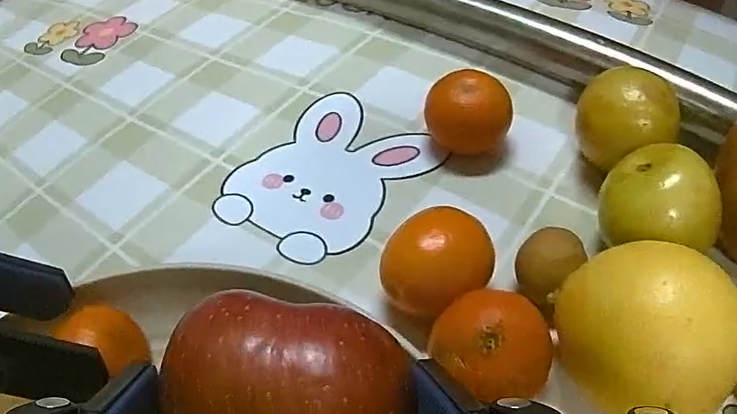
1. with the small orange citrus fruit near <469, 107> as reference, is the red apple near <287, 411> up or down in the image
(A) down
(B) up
A
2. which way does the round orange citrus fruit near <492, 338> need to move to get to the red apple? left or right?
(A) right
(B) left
B
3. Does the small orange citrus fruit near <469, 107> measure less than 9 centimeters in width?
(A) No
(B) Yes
B
